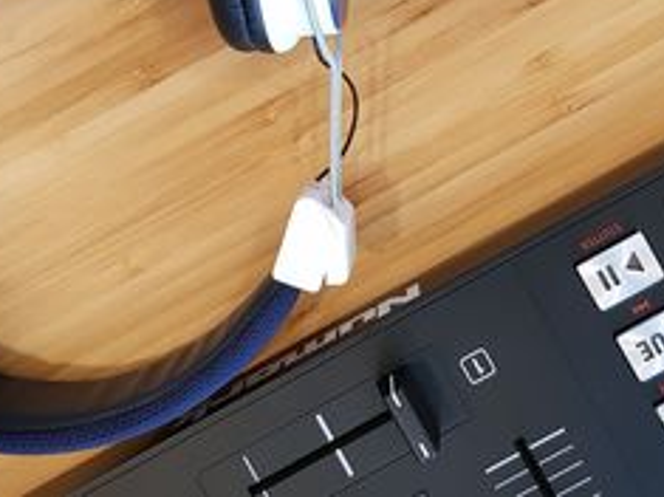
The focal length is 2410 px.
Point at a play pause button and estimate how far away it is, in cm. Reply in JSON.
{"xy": [620, 272], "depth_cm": 65.6}
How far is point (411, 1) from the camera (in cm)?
66.2
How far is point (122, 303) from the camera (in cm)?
67.5
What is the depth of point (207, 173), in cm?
66.7
